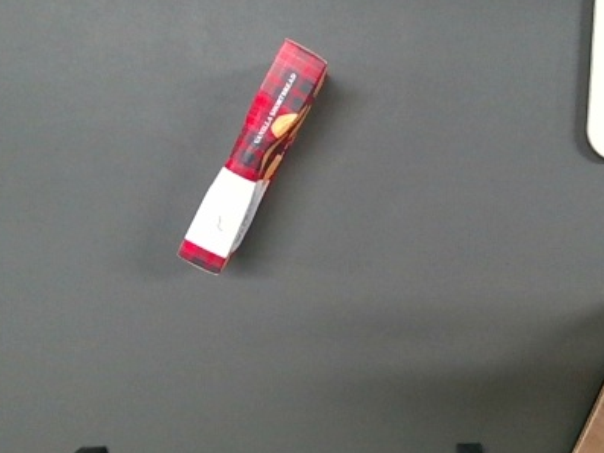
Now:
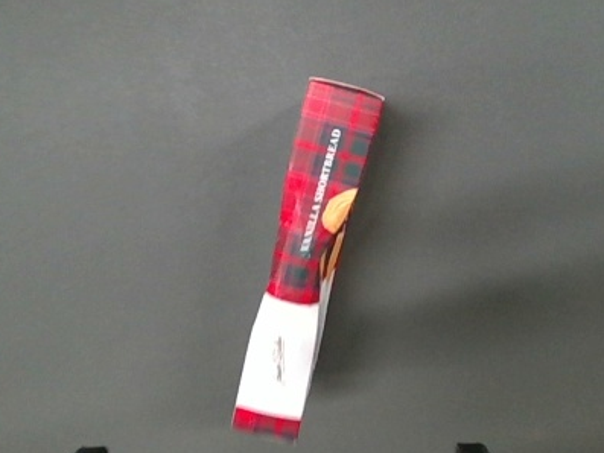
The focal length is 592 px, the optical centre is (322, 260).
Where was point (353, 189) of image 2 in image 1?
[295, 114]
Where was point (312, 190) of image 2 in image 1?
[270, 107]
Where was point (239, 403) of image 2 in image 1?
[187, 237]
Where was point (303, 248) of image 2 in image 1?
[255, 141]
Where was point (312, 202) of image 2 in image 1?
[268, 115]
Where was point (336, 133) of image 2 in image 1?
[293, 76]
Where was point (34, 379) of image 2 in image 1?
[27, 212]
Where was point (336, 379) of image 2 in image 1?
[250, 263]
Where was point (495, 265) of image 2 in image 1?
[378, 206]
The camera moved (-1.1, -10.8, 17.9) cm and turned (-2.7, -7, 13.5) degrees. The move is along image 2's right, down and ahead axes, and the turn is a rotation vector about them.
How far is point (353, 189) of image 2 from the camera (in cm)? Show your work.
Match in image 1: (295, 114)
Lens distortion: small
With the camera's turn undone = (295, 114) rotated by (2.7, 7, -13.5) degrees = (330, 87)
Parallax in y = 87 - 189 = -102 px
Pixels from centre = 87 - 260 = -173 px
Depth = (focal length * move down - pixels from centre * move ahead) / parallax = (592 * (-10.8) - (-173) * 17.9) / (-102) = (-6393.6 - (-3096.7)) / (-102) = -3296.9 / (-102) = 32.3 cm
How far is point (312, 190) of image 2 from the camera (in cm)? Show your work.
Match in image 1: (270, 107)
Lens distortion: small
With the camera's turn undone = (270, 107) rotated by (2.7, 7, -13.5) degrees = (304, 86)
Parallax in y = 86 - 190 = -104 px
Pixels from centre = 86 - 260 = -174 px
Depth = (focal length * move down - pixels from centre * move ahead) / parallax = (592 * (-10.8) - (-174) * 17.9) / (-104) = (-6393.6 - (-3114.6)) / (-104) = -3279 / (-104) = 31.5 cm
